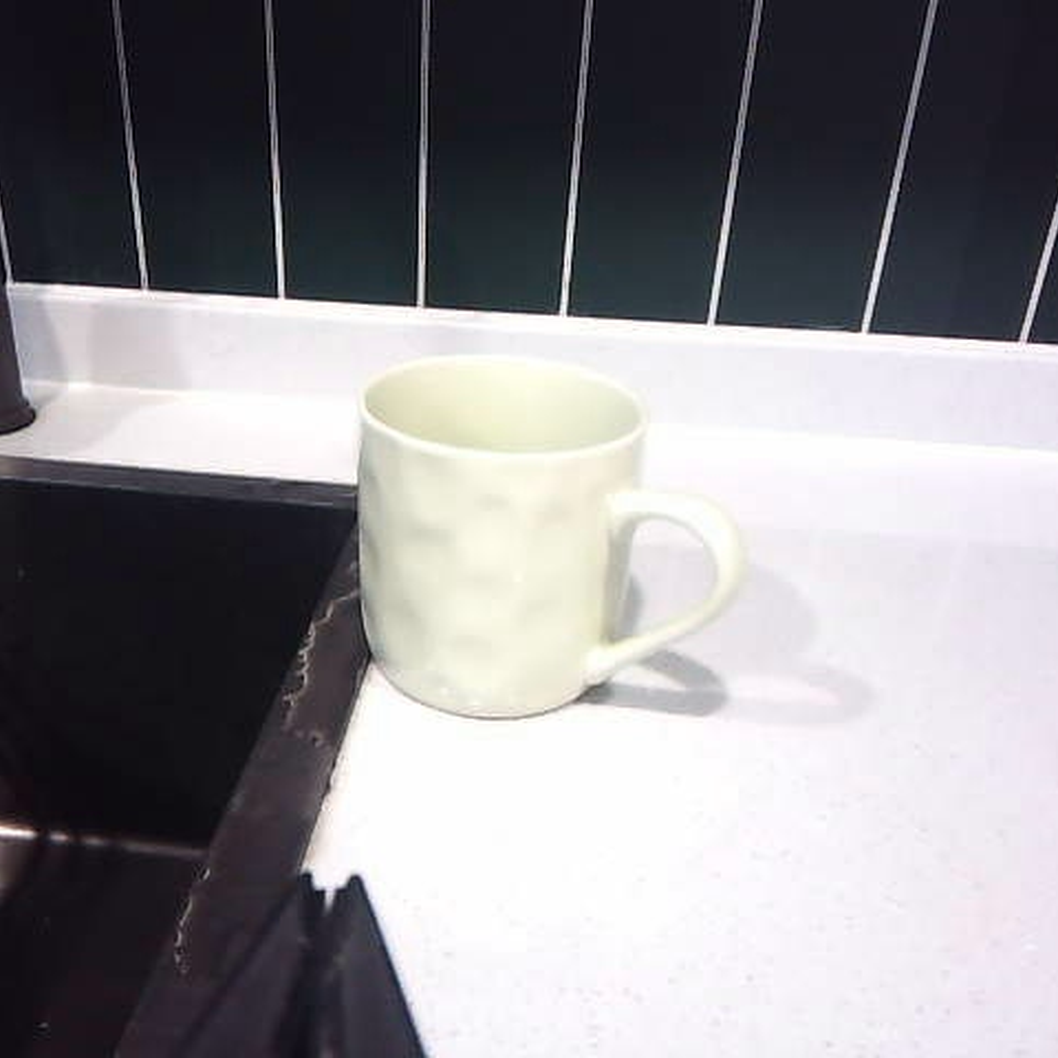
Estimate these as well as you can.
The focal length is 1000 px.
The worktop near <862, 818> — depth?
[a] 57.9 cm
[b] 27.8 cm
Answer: [b] 27.8 cm
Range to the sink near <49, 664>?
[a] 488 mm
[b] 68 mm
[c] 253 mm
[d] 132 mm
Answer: [a] 488 mm
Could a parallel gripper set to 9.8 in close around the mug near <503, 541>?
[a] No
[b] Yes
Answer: [b] Yes
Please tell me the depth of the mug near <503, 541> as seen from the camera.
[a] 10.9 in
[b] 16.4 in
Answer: [a] 10.9 in
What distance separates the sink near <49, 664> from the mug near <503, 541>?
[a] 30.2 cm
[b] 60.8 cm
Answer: [a] 30.2 cm
